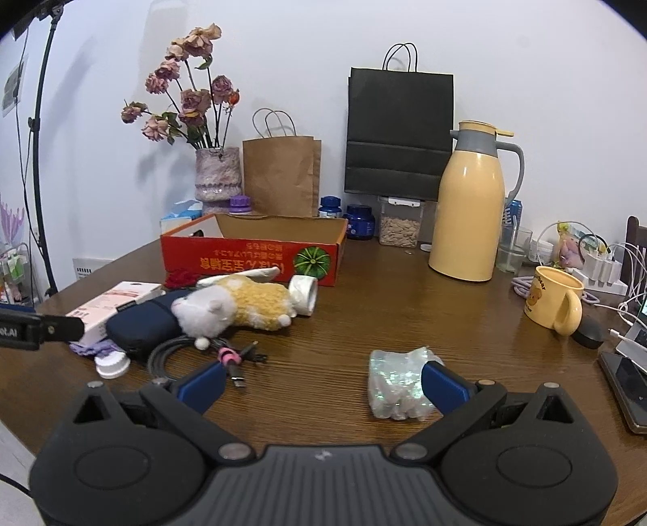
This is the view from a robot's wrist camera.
### The surface at (265,497) or the surface at (293,73), which one's closer?
The surface at (265,497).

### How distant is the surface at (390,154) from the surface at (126,200)?
Around 92.1 cm.

### How much distance separates the camera from the surface at (126,200)?
Around 89.7 cm.

